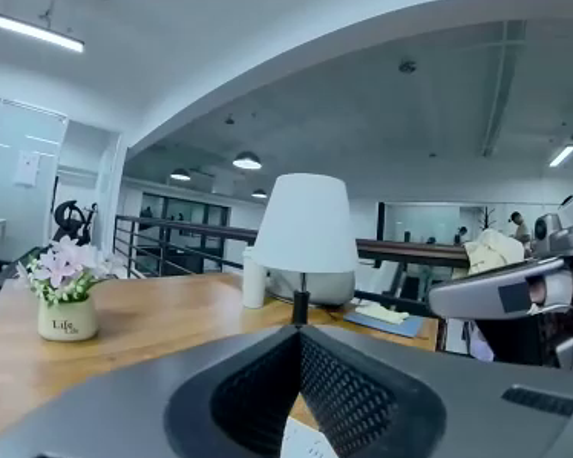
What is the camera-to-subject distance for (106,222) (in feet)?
10.950

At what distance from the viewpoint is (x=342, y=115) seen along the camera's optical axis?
145.96 inches

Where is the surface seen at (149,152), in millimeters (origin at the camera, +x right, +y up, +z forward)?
(-3398, 1837, 5093)

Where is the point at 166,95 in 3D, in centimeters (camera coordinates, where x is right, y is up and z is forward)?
(-162.2, 174.0, 261.3)

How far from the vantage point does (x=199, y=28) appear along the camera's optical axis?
2258 millimetres

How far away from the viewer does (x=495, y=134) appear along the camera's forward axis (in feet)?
10.498

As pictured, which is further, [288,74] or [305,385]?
[288,74]

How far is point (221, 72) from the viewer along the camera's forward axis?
1755 mm

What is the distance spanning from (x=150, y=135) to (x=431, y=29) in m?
3.374

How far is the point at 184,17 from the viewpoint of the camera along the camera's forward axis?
84.05 inches

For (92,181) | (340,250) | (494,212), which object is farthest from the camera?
(494,212)

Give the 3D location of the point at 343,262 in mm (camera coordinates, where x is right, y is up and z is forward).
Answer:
(95, -57, 377)

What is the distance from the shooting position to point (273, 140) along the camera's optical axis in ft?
16.291

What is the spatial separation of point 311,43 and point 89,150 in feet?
13.052

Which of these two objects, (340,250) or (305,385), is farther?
(340,250)

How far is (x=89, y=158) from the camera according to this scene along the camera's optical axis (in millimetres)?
3168

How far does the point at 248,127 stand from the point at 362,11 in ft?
12.560

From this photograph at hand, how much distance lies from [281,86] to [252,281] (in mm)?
3346

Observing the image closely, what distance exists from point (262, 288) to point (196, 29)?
3.360 metres

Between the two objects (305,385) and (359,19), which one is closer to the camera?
(305,385)

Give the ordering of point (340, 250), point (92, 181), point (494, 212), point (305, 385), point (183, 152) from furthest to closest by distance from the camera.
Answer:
point (183, 152)
point (494, 212)
point (92, 181)
point (340, 250)
point (305, 385)

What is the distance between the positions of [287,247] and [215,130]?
5110 millimetres

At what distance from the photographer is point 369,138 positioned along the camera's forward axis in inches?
171.70
